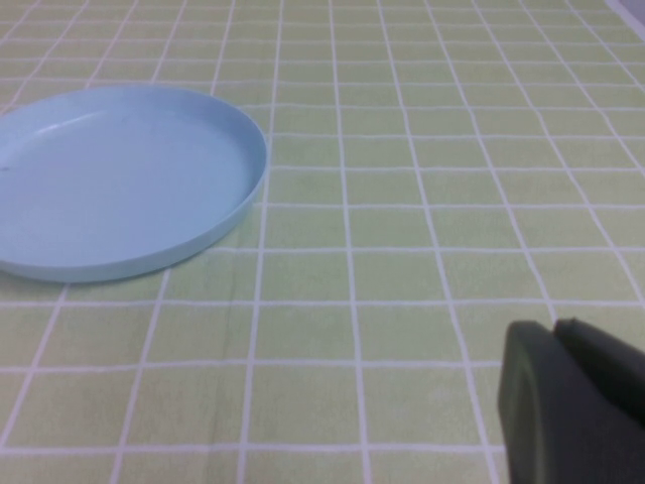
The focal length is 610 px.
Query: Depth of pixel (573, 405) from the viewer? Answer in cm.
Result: 8.4 cm
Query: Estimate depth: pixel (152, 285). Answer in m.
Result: 0.332 m
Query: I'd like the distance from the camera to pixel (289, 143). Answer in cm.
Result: 44.2 cm
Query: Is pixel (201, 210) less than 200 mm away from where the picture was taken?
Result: no
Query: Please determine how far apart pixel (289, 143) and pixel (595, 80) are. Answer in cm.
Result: 27.7 cm
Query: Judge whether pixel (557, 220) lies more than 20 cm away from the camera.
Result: yes
